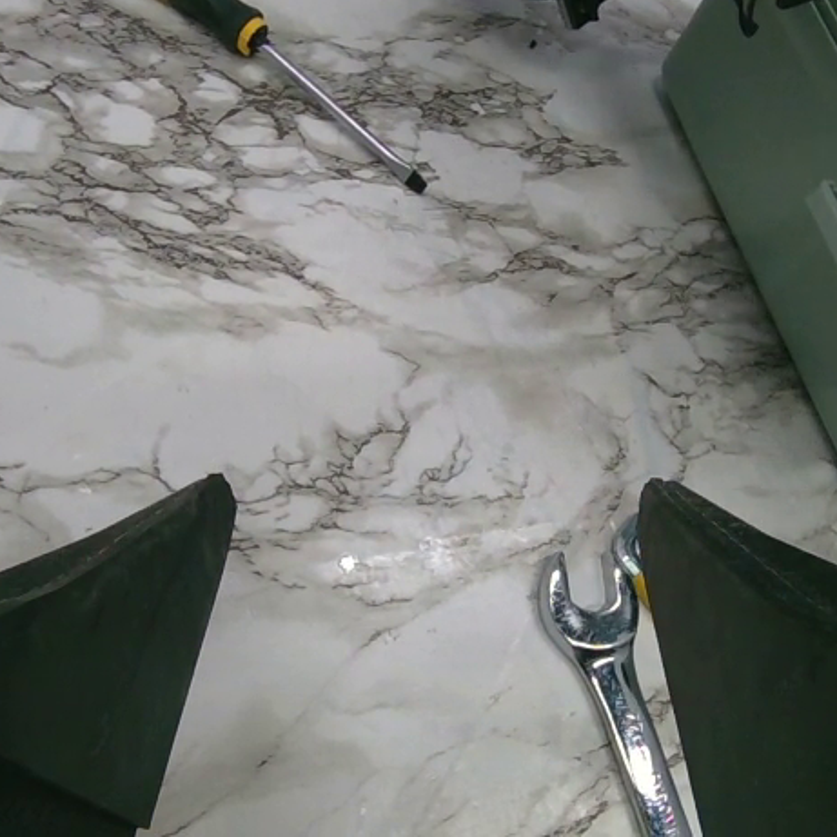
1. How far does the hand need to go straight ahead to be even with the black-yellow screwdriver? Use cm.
25.2 centimetres
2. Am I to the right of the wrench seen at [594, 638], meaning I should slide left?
no
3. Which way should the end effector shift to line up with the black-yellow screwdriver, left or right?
left
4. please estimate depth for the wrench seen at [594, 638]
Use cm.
27.7 centimetres
